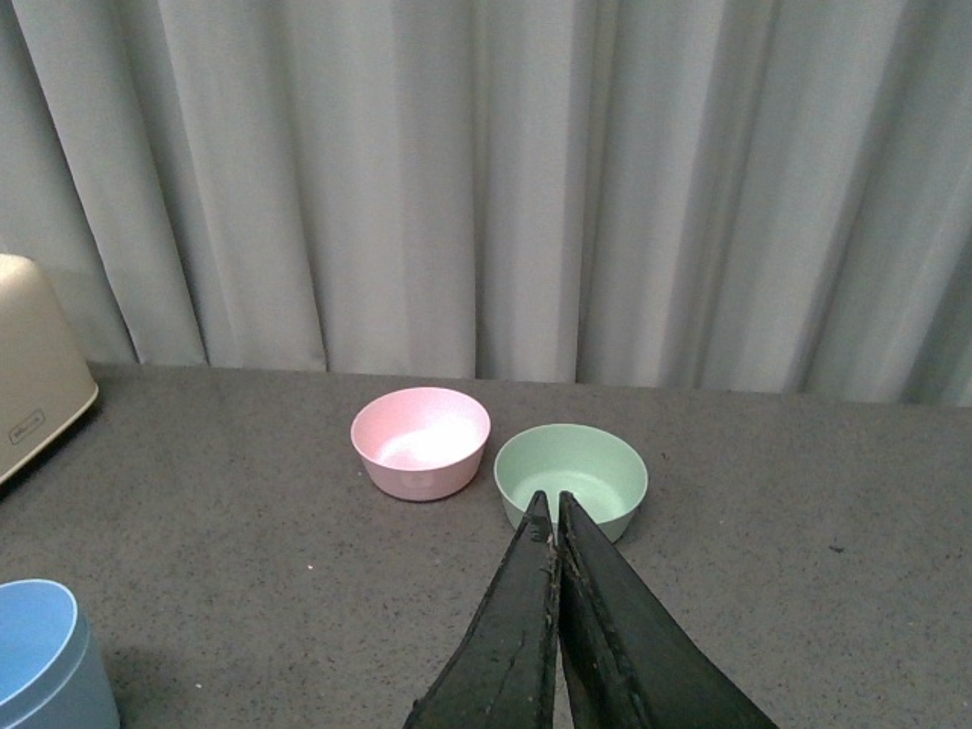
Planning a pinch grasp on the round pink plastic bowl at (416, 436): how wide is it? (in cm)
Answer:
11.3 centimetres.
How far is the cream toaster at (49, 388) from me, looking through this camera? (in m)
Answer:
0.555 metres.
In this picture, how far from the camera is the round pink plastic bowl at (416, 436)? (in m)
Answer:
0.578 metres.
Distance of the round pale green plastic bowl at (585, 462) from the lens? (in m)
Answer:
0.521 metres.
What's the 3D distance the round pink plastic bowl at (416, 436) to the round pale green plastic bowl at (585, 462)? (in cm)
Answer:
16.2 centimetres.
